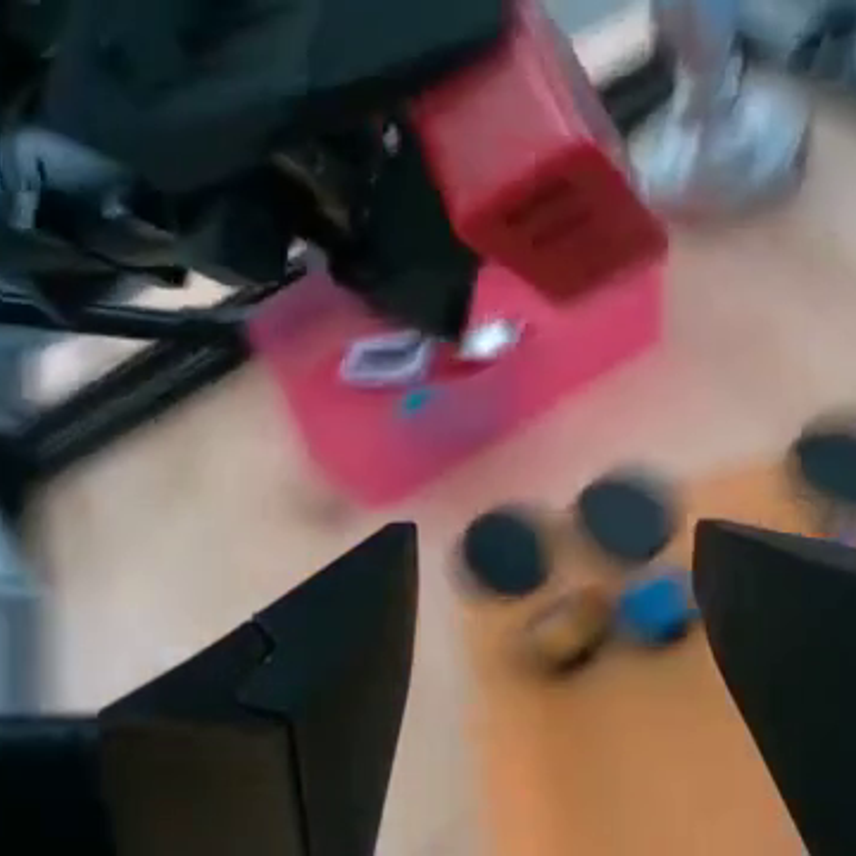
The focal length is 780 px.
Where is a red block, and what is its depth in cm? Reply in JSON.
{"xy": [548, 210], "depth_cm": 13.0}
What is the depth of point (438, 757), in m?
0.395
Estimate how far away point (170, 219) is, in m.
0.186
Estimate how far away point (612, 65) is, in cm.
71.2
